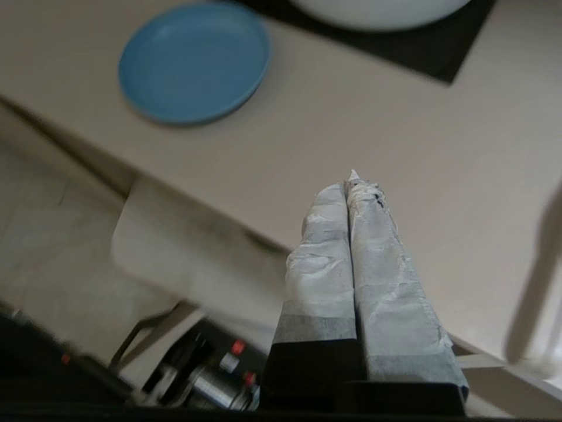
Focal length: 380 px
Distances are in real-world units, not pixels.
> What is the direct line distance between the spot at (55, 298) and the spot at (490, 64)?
approximately 160.5 cm
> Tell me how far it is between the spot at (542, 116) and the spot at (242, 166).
approximately 32.9 cm
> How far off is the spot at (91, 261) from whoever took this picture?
approximately 151.4 cm
